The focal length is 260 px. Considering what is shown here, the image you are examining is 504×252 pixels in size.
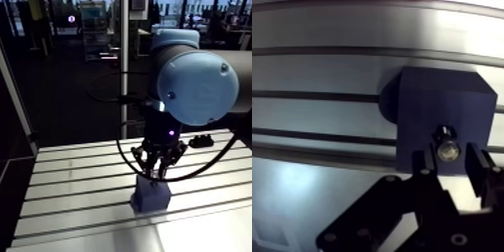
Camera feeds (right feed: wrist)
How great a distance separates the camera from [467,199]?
0.301 meters

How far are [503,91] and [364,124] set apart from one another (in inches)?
6.00

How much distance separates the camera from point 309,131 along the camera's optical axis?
11.51 inches

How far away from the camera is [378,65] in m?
0.250

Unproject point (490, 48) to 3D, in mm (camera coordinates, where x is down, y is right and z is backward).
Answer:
(-76, 108, -226)

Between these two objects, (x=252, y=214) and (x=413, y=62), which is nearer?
(x=413, y=62)

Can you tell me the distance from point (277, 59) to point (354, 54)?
0.088 metres

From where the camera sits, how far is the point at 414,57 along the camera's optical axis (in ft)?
0.793

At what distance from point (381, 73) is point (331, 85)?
54 millimetres

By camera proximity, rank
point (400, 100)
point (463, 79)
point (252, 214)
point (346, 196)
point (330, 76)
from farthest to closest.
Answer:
1. point (252, 214)
2. point (346, 196)
3. point (330, 76)
4. point (463, 79)
5. point (400, 100)

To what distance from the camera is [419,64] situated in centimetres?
24.4

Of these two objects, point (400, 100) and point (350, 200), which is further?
point (350, 200)

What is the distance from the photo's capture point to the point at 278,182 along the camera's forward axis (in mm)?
321

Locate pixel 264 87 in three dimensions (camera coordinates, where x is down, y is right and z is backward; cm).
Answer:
(-4.4, -13.2, -27.5)

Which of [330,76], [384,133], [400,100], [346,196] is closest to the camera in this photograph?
[400,100]

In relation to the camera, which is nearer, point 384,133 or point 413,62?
point 413,62

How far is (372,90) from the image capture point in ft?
0.860

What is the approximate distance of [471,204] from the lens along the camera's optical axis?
0.992ft

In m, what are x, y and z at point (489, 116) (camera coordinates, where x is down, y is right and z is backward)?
(-0.008, 0.086, -0.185)

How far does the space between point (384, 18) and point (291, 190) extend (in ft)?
0.796

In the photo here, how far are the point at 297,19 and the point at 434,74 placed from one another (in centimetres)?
14.8

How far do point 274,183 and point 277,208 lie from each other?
51 mm

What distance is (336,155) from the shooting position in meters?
0.304
